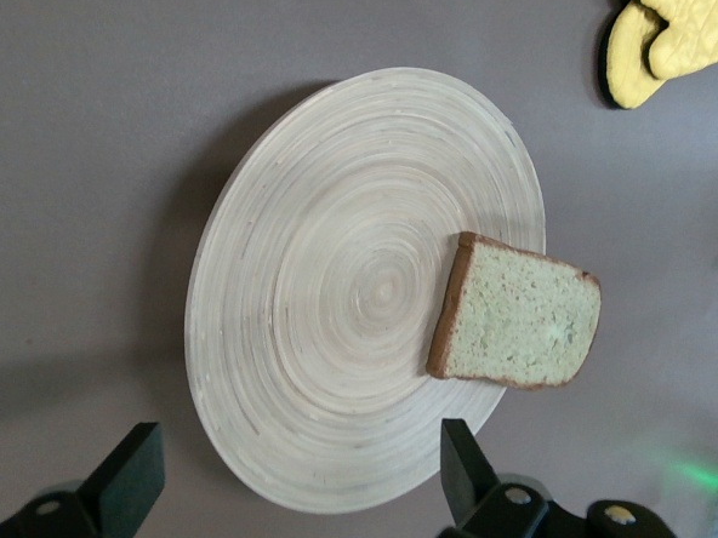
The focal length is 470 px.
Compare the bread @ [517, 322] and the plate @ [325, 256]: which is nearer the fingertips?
The plate
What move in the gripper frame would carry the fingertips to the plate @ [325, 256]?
Right: 0.5 cm, up: 4.7 cm, forward: 14.8 cm
